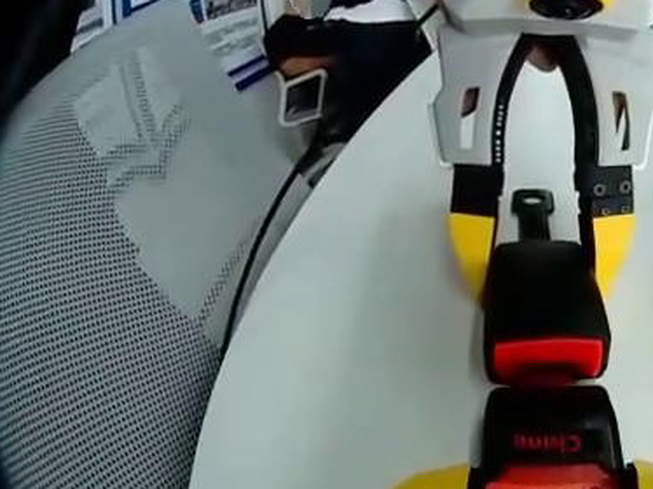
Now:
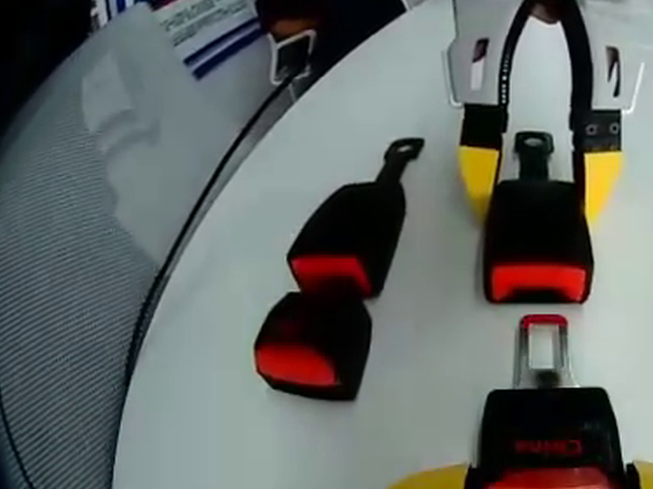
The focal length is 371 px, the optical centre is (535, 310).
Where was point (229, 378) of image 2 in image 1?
[375, 486]
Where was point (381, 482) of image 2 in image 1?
out of view
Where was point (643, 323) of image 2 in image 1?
out of view
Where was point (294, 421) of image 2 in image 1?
out of view
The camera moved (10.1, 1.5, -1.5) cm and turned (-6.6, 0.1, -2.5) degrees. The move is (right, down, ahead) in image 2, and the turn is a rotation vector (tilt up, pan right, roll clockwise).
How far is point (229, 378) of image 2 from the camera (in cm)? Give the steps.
In image 1: (375, 486)
Lens distortion: too large to triangulate
Estimated depth ≈ 15.0 cm
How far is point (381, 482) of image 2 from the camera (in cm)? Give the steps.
In image 1: out of view, so can't triangulate
Estimated depth ≈ 13.2 cm
